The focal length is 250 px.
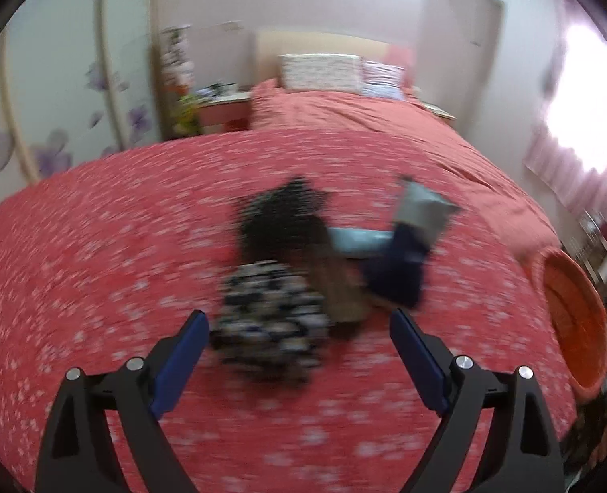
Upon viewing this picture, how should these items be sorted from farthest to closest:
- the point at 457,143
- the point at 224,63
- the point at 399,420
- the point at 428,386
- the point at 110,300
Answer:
the point at 224,63, the point at 457,143, the point at 110,300, the point at 399,420, the point at 428,386

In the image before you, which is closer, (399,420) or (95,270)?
(399,420)

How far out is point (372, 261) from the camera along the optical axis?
0.18 meters

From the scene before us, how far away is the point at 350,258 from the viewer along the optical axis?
8.40 inches

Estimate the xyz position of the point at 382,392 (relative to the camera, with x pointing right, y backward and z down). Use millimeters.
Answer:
(53, -137, 97)

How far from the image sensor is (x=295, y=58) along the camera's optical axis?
150.4 centimetres

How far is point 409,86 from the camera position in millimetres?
1822

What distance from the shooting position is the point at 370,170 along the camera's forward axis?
0.33 metres

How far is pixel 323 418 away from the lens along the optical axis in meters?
0.12

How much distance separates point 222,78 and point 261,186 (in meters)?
2.02

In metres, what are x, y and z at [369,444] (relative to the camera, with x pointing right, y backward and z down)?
(0.041, -0.113, 0.123)

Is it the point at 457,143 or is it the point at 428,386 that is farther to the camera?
the point at 457,143

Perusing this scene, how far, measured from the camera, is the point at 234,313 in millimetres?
136

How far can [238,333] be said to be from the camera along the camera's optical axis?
0.13m

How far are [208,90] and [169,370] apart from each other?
6.878ft

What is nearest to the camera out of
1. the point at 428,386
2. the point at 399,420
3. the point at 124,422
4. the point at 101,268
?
the point at 124,422

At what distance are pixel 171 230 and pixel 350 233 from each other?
0.579 ft

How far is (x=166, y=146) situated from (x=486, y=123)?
3140mm

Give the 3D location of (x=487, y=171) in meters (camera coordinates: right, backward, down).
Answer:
(0.980, -1.004, -0.403)

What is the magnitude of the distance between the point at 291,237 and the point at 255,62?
203.4 centimetres

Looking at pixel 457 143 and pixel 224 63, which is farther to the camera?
pixel 224 63

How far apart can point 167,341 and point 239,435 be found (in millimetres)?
86

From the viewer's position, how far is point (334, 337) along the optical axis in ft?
0.54
